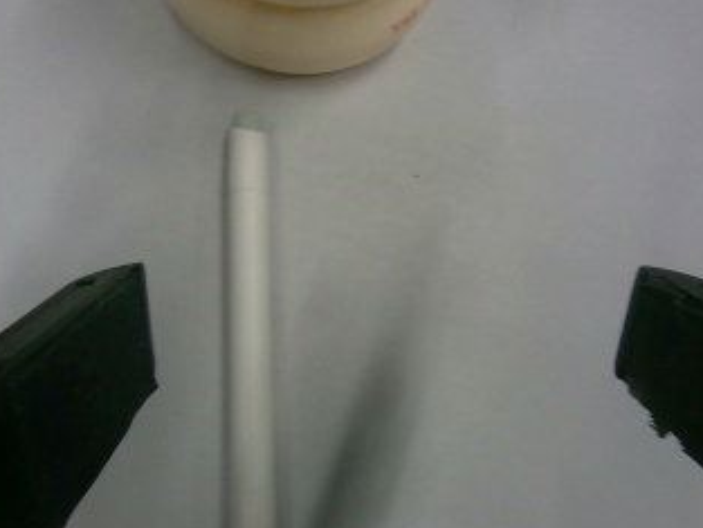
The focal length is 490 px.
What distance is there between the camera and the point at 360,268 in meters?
0.167

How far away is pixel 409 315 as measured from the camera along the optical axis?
0.164 m

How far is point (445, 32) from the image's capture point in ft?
0.633

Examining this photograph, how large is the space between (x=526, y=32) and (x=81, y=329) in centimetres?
19.7

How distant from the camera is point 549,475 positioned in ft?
0.513

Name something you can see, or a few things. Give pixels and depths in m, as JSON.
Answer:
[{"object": "white stick", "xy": [248, 333], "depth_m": 0.149}]

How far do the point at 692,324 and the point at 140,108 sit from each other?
6.86 inches

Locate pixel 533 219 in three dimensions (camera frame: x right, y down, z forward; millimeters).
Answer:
(66, -16, 177)

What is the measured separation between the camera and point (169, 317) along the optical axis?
15.7 centimetres

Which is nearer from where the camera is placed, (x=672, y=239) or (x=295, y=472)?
(x=295, y=472)

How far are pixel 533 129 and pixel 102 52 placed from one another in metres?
0.164

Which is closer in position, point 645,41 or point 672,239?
point 672,239

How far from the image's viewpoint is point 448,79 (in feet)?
0.616

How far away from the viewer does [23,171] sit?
163mm

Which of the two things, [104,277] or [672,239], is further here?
[672,239]

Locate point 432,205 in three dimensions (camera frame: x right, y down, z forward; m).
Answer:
(0.029, -0.021, 0.175)

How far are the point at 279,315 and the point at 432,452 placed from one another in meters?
0.066

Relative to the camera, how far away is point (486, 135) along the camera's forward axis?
0.183 metres
